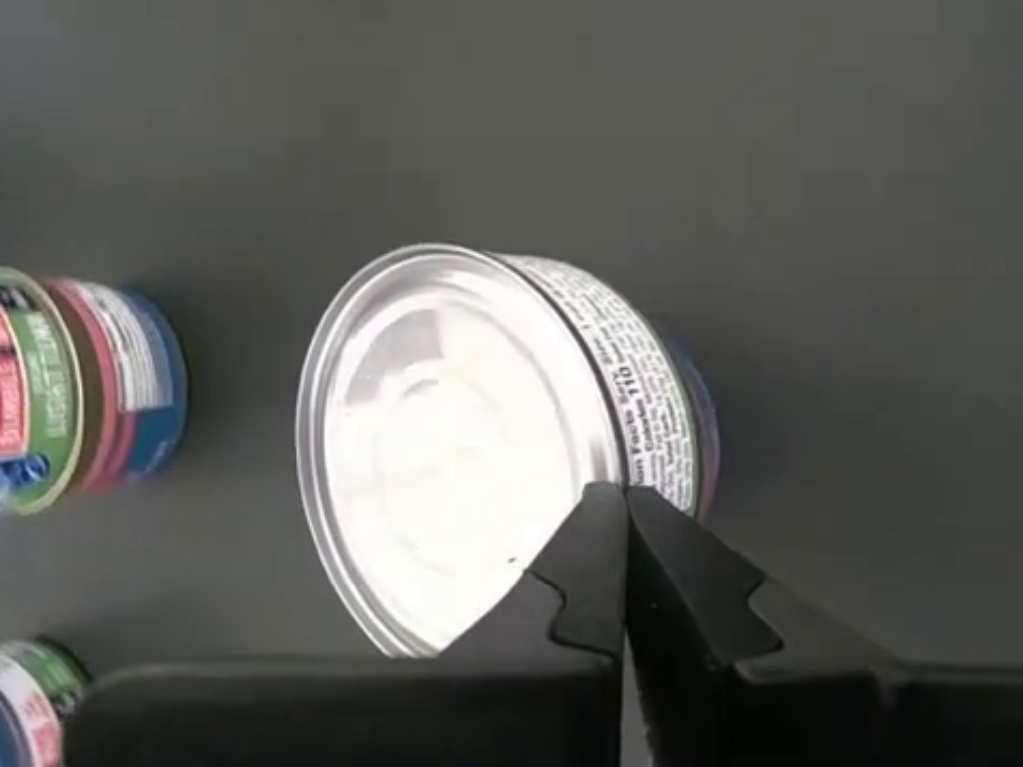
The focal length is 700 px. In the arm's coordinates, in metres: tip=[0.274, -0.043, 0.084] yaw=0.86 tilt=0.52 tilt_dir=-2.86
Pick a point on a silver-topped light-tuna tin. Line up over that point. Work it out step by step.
Silver-topped light-tuna tin: pixel (499, 389)
Where the gripper would land: (740, 434)
Offset right in the picture ~ -0.026 m
Offset up in the picture ~ 0.018 m
Picture right, in the arm's axes = (cos(yaw), sin(yaw)) = (cos(0.86), sin(0.86)) = (0.652, 0.758)
Picture up, in the arm's axes = (-sin(yaw), cos(yaw)) = (-0.758, 0.652)
Move = offset right * picture right + offset up * picture up = -0.026 * (0.652, 0.758) + 0.018 * (-0.758, 0.652) = (-0.031, -0.008) m
Goal = tip + move = (0.274, -0.043) + (-0.031, -0.008) = (0.243, -0.051) m
Length of the move = sqrt((-0.031)**2 + (-0.008)**2) = 0.032 m
Lined up before the move (within 0.02 m)? 0.032 >= 0.02, so no
